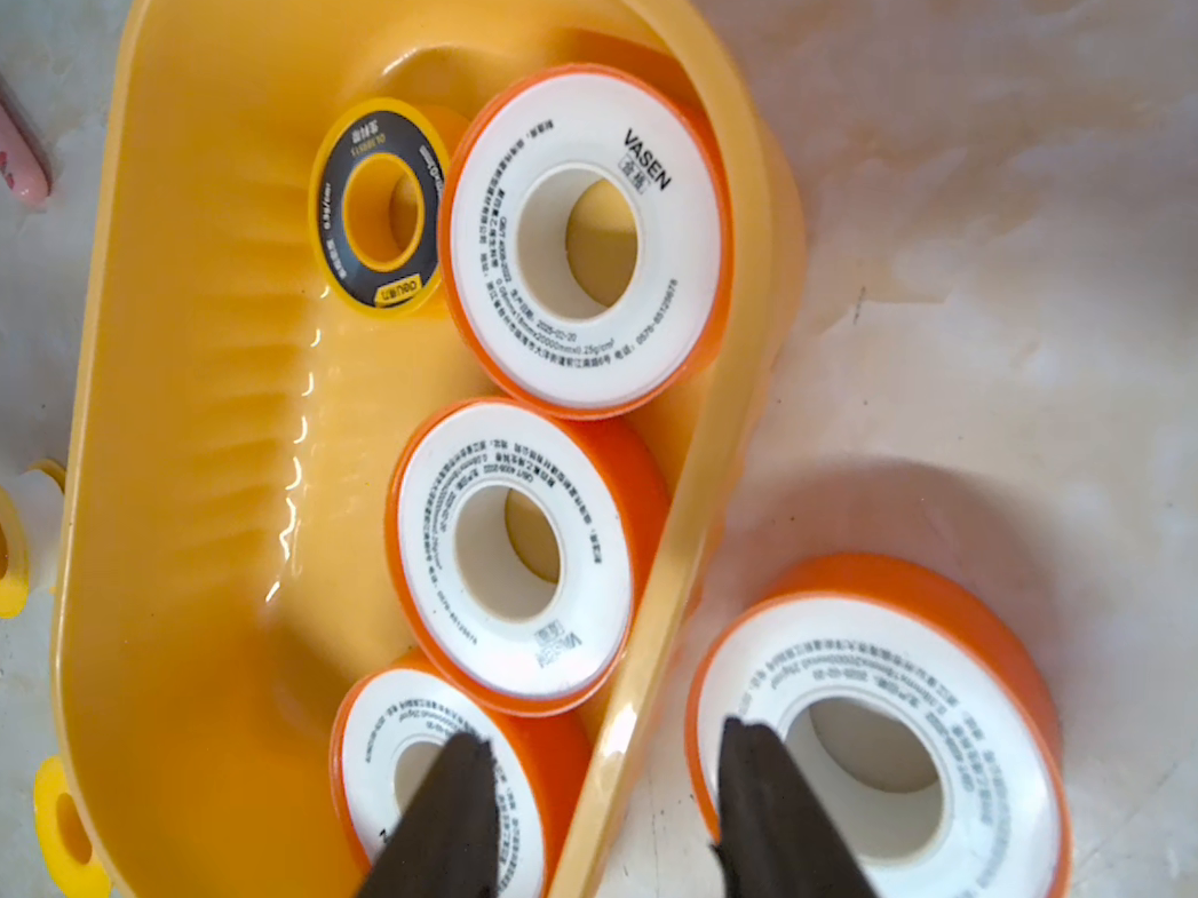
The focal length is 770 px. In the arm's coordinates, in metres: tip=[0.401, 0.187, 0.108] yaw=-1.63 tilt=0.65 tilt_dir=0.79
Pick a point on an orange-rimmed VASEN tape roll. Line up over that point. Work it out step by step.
Orange-rimmed VASEN tape roll: at (903, 698)
Spot straight below the gripper: (785, 588)
Error right in the image ≈ 0.023 m
Error up in the image ≈ -0.016 m
Image right, in the arm's axes = (cos(yaw), sin(yaw)) = (cos(-1.63), sin(-1.63)) = (-0.059, -0.998)
Image up, in the arm's axes = (-sin(yaw), cos(yaw)) = (0.998, -0.059)
Move = error right · image right + error up · image up = 0.023 · (-0.059, -0.998) + (-0.016) · (0.998, -0.059) = (-0.017, -0.022) m
Target = tip + move = (0.401, 0.187) + (-0.017, -0.022) = (0.384, 0.165) m
Distance to move = √((-0.017)² + (-0.022)²) = 0.028 m
Lined up to begin with (within 0.02 m)? 0.028 ≥ 0.02, so no
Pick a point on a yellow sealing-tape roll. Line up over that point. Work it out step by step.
Yellow sealing-tape roll: at (4, 513)
Spot straight below the gripper: (785, 588)
Error right in the image ≈ -0.327 m
Error up in the image ≈ -0.029 m, ignoring height (the point only appears above the landing spot because of the viewpoint)
Image right, in the arm's axes = (cos(yaw), sin(yaw)) = (cos(-1.63), sin(-1.63)) = (-0.059, -0.998)
Image up, in the arm's axes = (-sin(yaw), cos(yaw)) = (0.998, -0.059)
Move = error right · image right + error up · image up = -0.327 · (-0.059, -0.998) + (-0.029) · (0.998, -0.059) = (-0.010, 0.328) m
Target = tip + move = (0.401, 0.187) + (-0.010, 0.328) = (0.391, 0.515) m
Distance to move = √((-0.010)² + 0.328²) = 0.328 m
Lined up to begin with (within 0.02 m)? 0.328 ≥ 0.02, so no
